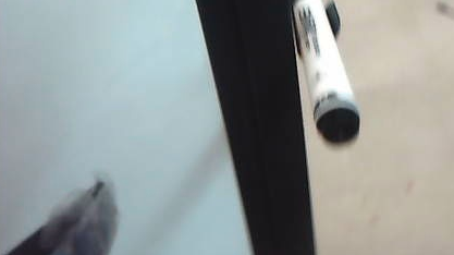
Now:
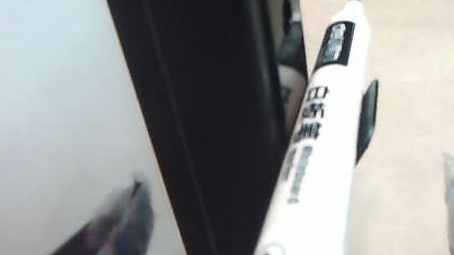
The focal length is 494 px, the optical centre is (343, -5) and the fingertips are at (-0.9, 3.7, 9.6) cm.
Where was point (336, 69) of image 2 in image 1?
out of view
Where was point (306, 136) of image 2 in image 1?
[310, 32]
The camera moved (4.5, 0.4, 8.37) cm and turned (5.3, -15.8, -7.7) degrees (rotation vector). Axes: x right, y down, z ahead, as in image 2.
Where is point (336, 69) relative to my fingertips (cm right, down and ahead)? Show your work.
In image 1: out of view, so can't triangulate
Estimated depth: about 13.1 cm
Right of the camera = (x - centre x) * depth / focal length = (336 - 343) * 13.1 / 494 = -0.2 cm
Down from the camera = (y - centre y) * depth / focal length = (69 - (-5)) * 13.1 / 494 = 2.0 cm
From the fingertips = (right, down, depth) - fingertips = (-0.2, 2.0, 13.1) - (-0.9, 3.7, 9.6) = (0.7, -1.7, 3.5) cm
Would the fingertips close on that exact spot? no
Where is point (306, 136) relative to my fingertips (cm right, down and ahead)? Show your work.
In image 1: (310, 32)
Lens distortion: small
Corrected for the turn = (310, 32) rotated by (-5.3, 15.8, 7.7) degrees = (440, 84)
Disparity in x = 440 - 306 = 134 px
Pixels from centre = 440 - 343 = 97 px
Depth = (focal length * move right - pixels from centre * move ahead) / disparity = (494 * 4.5 - 97 * 8.37) / 134 = (2223 - 811.89) / 134 = 1411.11 / 134 = 10.5 cm
Right of the camera = (x - centre x) * depth / focal length = (306 - 343) * 10.5 / 494 = -0.8 cm
Down from the camera = (y - centre y) * depth / focal length = (136 - (-5)) * 10.5 / 494 = 3.0 cm
From the fingertips = (right, down, depth) - fingertips = (-0.8, 3.0, 10.5) - (-0.9, 3.7, 9.6) = (0.1, -0.7, 0.9) cm
Would the fingertips close on that exact spot? maybe
